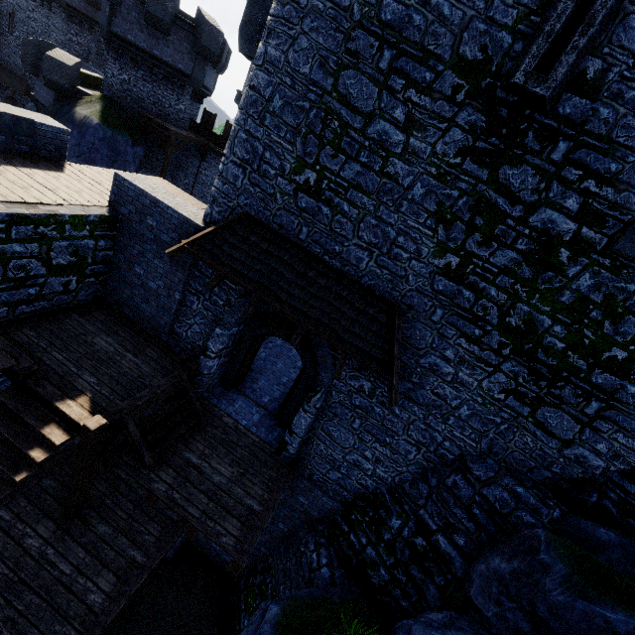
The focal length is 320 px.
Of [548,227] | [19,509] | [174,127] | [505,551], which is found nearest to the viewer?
[548,227]

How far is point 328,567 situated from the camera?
8.62 m

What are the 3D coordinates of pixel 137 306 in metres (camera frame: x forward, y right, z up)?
(9.53, -5.41, 0.34)

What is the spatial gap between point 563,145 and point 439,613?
9405 mm

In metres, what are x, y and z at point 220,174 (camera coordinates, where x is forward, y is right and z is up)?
(7.76, -2.36, 3.50)

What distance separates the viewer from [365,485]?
8734mm

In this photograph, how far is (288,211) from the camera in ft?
24.1

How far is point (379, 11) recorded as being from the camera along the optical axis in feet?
18.9

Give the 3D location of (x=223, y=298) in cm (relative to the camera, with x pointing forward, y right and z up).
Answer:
(858, -253, 52)

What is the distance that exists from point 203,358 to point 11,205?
536cm

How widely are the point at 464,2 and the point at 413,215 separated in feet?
11.4

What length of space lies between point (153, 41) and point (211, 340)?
21.9m

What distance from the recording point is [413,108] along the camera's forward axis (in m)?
6.00

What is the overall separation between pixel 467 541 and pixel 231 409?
694 centimetres

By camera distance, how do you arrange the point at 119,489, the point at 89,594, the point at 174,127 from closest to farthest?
the point at 89,594, the point at 119,489, the point at 174,127

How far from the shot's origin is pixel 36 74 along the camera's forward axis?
21094 mm

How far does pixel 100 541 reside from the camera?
25.0ft

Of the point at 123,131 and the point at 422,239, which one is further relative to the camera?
the point at 123,131

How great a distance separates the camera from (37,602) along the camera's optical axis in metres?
6.39

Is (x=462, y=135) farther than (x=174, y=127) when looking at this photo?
No

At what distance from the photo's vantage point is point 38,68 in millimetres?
20969

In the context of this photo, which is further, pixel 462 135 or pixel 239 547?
pixel 239 547

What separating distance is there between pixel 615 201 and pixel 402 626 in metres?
9.36
